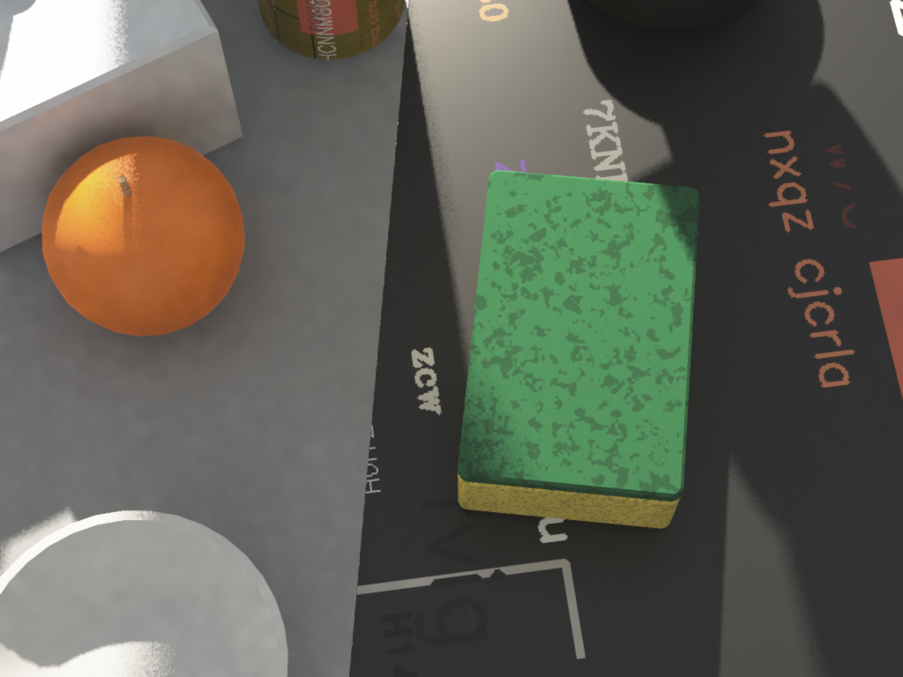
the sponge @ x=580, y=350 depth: 0.547 m
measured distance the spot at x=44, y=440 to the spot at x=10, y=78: 0.118 m
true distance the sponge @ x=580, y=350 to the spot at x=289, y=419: 0.100 m
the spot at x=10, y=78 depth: 0.542 m
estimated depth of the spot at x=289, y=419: 0.576 m
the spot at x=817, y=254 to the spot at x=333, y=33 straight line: 0.183 m
